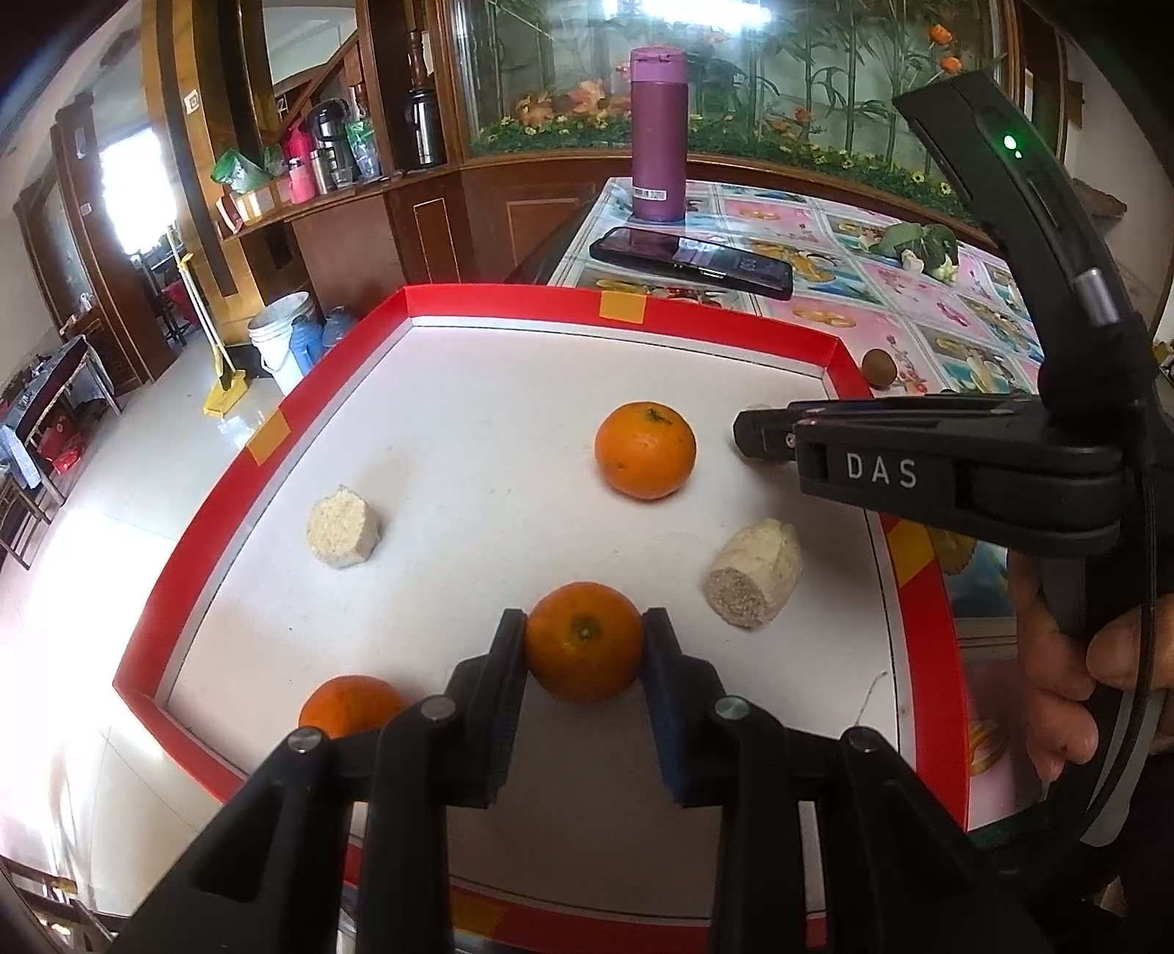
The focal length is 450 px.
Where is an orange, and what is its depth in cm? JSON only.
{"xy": [646, 448], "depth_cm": 14.3}
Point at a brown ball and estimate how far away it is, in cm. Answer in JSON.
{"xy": [878, 365], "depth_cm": 22.0}
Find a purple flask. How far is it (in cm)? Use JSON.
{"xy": [658, 177], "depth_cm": 39.6}
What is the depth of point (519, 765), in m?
0.11
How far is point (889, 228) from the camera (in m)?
0.39
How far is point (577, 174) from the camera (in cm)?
105.2
